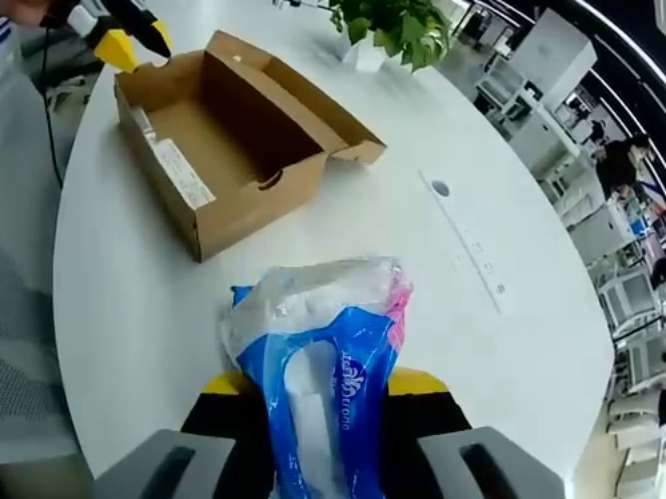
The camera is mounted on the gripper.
Camera distance of the spot at pixel (310,399)?
=> approx. 7.4 cm
Estimate the true distance between the spot at pixel (459,208) and the spot at pixel (135,399).
=> approx. 54.7 cm
Say the depth of the spot at pixel (515,40).
=> approx. 325.1 cm
Let me know the depth of the spot at pixel (132,296).
=> approx. 22.5 cm
